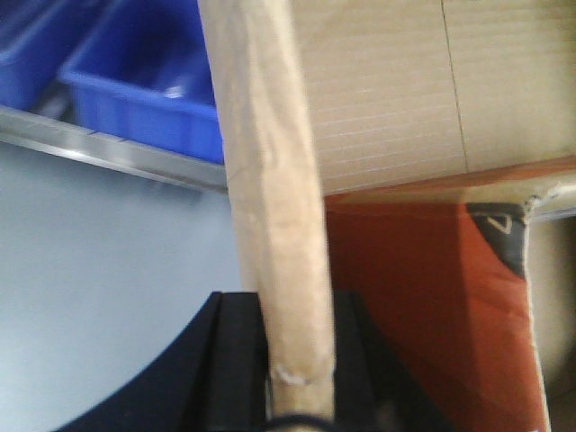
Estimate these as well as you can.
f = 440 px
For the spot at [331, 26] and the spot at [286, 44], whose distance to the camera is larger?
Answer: spot at [331, 26]
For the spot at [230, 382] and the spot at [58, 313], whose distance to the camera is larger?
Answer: spot at [58, 313]
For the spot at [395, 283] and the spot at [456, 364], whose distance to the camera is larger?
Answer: spot at [395, 283]
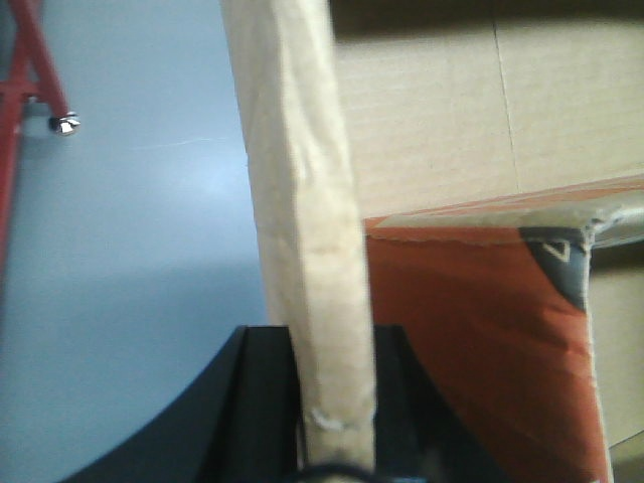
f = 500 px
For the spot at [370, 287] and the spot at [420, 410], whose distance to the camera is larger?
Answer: spot at [370, 287]
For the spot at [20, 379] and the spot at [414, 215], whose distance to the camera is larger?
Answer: spot at [20, 379]
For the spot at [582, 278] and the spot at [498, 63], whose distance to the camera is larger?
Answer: spot at [498, 63]
